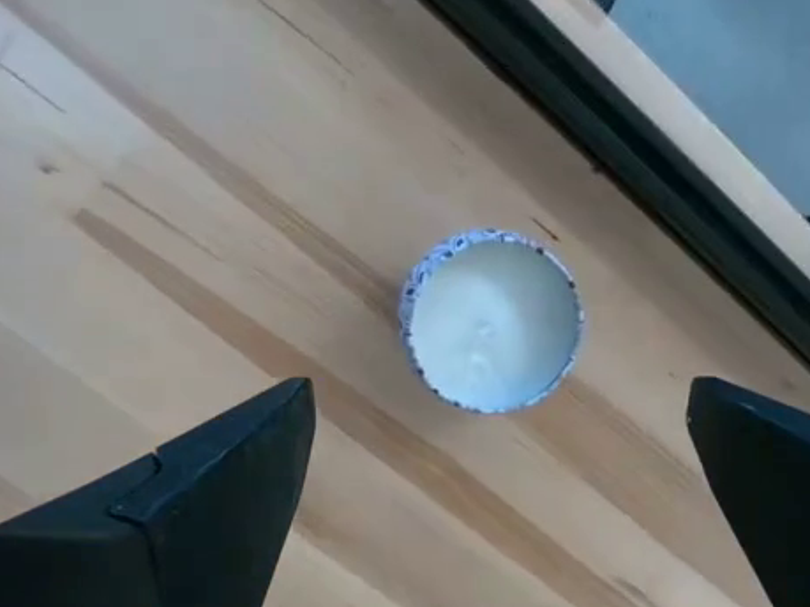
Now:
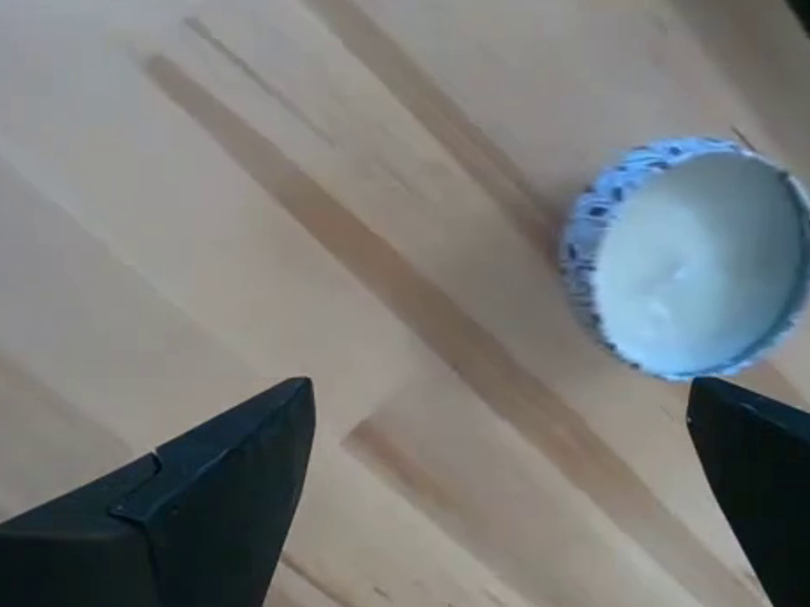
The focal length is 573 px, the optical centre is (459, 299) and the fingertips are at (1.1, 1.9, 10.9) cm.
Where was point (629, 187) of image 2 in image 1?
[427, 273]
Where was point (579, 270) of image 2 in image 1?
[404, 337]
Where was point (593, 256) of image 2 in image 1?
[409, 325]
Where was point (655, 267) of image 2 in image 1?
[466, 327]
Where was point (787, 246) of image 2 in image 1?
[561, 301]
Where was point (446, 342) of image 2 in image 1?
[327, 405]
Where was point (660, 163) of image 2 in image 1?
[447, 252]
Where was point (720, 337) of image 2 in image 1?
[529, 375]
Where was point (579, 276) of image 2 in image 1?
[405, 341]
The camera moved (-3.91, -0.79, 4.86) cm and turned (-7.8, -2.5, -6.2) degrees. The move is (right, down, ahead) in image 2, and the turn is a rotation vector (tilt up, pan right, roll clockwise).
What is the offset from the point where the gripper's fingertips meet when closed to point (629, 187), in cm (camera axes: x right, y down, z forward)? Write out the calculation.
Same point in image 1: (427, 273)
Lens distortion: small
Corrected for the turn = (427, 273) rotated by (7.8, 2.5, 6.2) degrees = (459, 192)
Disparity in x = 459 - 629 = -170 px
Pixels from centre = 459 - 459 = 0 px
Depth = (focal length * move right - pixels from centre * move ahead) / disparity = (573 * (-3.91) - 0 * 4.86) / (-170) = (-2240.43 - 0) / (-170) = -2240.43 / (-170) = 13.2 cm
Right of the camera = (x - centre x) * depth / focal length = (629 - 459) * 13.2 / 573 = 3.9 cm
Down from the camera = (y - centre y) * depth / focal length = (187 - 299) * 13.2 / 573 = -2.6 cm
From the fingertips = (right, down, depth) - fingertips = (3.9, -2.6, 13.2) - (1.1, 1.9, 10.9) = (2.8, -4.5, 2.3) cm
Between the fingers? no
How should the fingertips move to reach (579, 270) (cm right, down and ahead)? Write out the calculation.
Same point in image 1: (404, 337)
Lens distortion: small
Corrected for the turn = (404, 337) rotated by (7.8, 2.5, 6.2) degrees = (430, 254)
Disparity in x = 430 - 579 = -149 px
Pixels from centre = 430 - 459 = -29 px
Depth = (focal length * move right - pixels from centre * move ahead) / disparity = (573 * (-3.91) - (-29) * 4.86) / (-149) = (-2240.43 - (-140.94)) / (-149) = -2099.49 / (-149) = 14.1 cm
Right of the camera = (x - centre x) * depth / focal length = (579 - 459) * 14.1 / 573 = 3.0 cm
Down from the camera = (y - centre y) * depth / focal length = (270 - 299) * 14.1 / 573 = -0.7 cm
From the fingertips = (right, down, depth) - fingertips = (3.0, -0.7, 14.1) - (1.1, 1.9, 10.9) = (1.9, -2.6, 3.2) cm
Between the fingers? no
